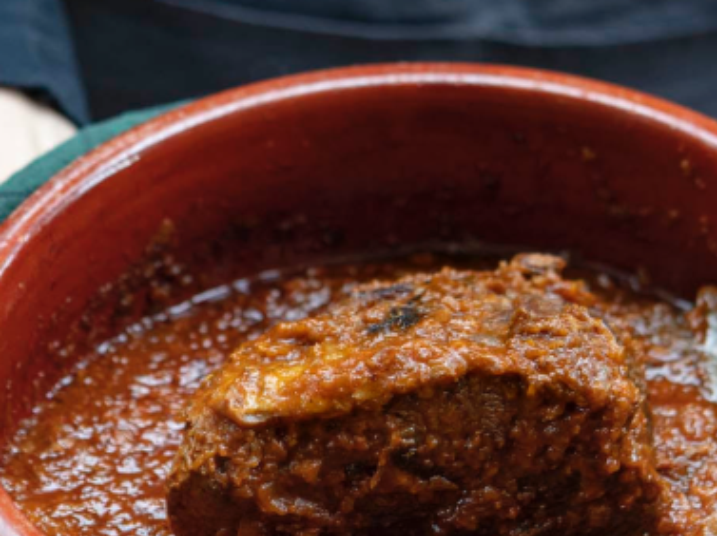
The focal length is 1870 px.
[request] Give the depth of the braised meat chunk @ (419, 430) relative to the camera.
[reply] Close to 47 centimeters.
